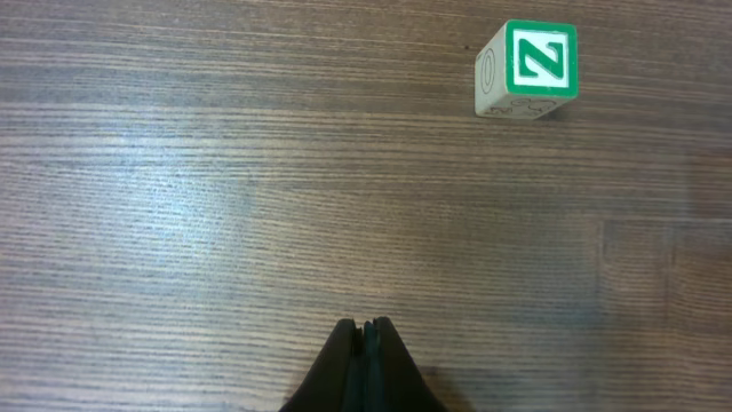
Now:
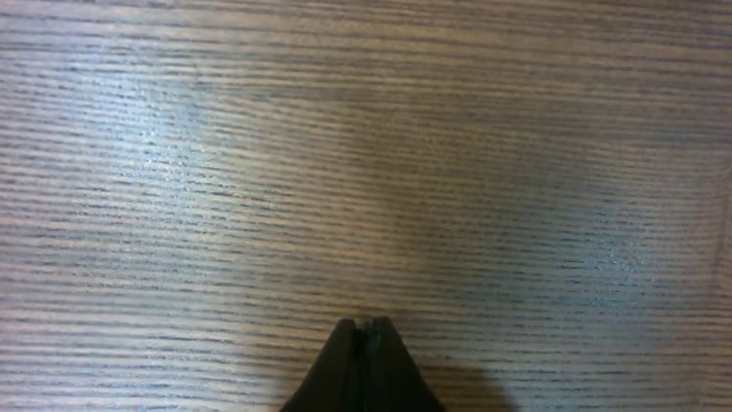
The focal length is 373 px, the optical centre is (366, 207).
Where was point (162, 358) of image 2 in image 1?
[221, 357]
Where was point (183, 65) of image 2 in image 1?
[241, 171]
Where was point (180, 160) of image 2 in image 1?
[237, 228]
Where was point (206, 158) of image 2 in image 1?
[253, 226]
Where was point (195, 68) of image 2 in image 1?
[248, 172]
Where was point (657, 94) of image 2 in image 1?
[541, 178]
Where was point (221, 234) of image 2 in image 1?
[261, 274]
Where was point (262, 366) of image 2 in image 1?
[285, 364]
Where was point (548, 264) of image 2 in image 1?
[477, 292]
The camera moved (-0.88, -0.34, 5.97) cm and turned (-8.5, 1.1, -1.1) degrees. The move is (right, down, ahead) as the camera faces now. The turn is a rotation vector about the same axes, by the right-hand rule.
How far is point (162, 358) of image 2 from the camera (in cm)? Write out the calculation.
In image 1: (221, 357)
Lens distortion: small
Without the rotation = (221, 357) rotated by (8.5, -1.1, 1.1) degrees = (217, 294)
Parallax in y = 294 - 358 = -64 px
Pixels from centre = 294 - 207 = 87 px
Depth = (focal length * move down - pixels from centre * move ahead) / parallax = (373 * (-0.34) - 87 * 5.97) / (-64) = (-126.82 - 519.39) / (-64) = -646.21 / (-64) = 10.1 cm
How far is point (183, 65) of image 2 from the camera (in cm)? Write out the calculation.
In image 1: (241, 171)
Lens distortion: small
Without the rotation = (241, 171) rotated by (8.5, -1.1, 1.1) degrees = (231, 111)
Parallax in x = 231 - 183 = 48 px
Pixels from centre = 231 - 366 = -135 px
Depth = (focal length * move right - pixels from centre * move ahead) / parallax = (373 * (-0.88) - (-135) * 5.97) / 48 = (-328.24 - (-805.95)) / 48 = 477.71 / 48 = 10.0 cm
